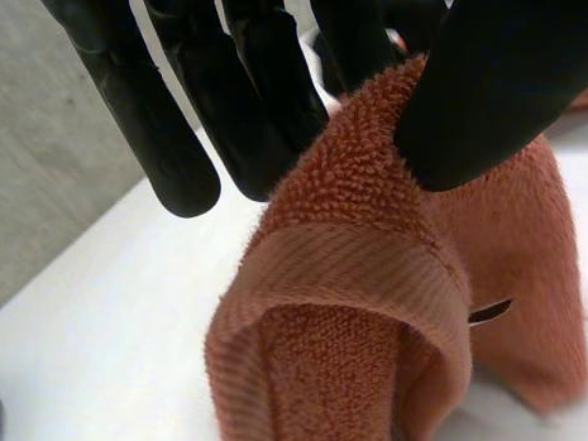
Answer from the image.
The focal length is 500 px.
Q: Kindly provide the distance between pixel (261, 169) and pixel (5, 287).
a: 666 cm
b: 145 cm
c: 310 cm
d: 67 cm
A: d
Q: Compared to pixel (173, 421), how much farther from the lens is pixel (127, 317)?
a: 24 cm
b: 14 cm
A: b
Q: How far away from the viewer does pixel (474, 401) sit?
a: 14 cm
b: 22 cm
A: b
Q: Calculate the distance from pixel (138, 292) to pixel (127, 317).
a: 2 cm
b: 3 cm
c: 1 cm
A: b
